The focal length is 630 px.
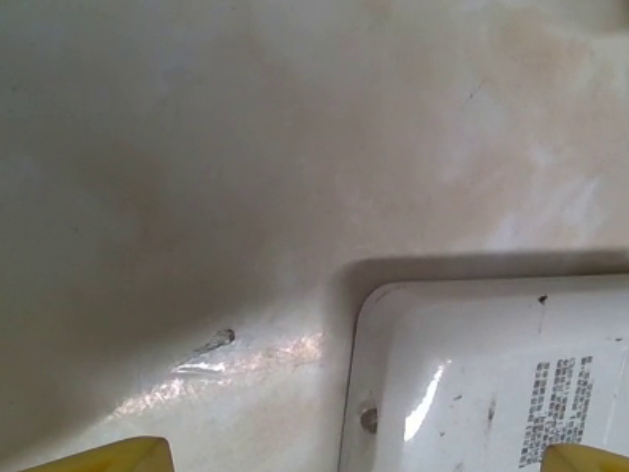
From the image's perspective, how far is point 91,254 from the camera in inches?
4.00

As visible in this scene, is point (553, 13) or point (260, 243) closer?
point (260, 243)

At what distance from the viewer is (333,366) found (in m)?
0.128

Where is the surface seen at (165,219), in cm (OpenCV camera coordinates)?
(-2.5, -0.3, 10.6)

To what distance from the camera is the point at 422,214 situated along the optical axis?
0.433 ft

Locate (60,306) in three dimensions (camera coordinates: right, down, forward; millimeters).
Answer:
(-40, 11, 101)

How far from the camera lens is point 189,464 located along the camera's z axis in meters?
0.117

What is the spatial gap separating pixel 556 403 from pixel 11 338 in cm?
11.2

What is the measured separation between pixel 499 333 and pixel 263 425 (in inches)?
2.02

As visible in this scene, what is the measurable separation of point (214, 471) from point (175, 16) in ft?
0.270

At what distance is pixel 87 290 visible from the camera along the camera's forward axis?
102 millimetres

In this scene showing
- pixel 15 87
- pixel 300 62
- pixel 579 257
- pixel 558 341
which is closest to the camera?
pixel 15 87

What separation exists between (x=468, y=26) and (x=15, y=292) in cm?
9.8

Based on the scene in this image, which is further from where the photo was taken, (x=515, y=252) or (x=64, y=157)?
(x=515, y=252)

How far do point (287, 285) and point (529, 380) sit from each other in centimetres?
5.8

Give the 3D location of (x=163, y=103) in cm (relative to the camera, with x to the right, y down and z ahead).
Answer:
(-2.4, -2.1, 10.2)

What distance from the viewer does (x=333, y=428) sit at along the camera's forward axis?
0.431 ft

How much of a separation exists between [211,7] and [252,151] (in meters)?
0.025

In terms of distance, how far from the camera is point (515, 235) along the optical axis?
14.7 cm

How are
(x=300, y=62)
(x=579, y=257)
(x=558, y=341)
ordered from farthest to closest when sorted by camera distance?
(x=579, y=257) → (x=558, y=341) → (x=300, y=62)

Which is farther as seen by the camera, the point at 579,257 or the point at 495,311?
the point at 579,257

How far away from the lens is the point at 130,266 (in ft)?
0.345

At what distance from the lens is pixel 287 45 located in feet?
0.363
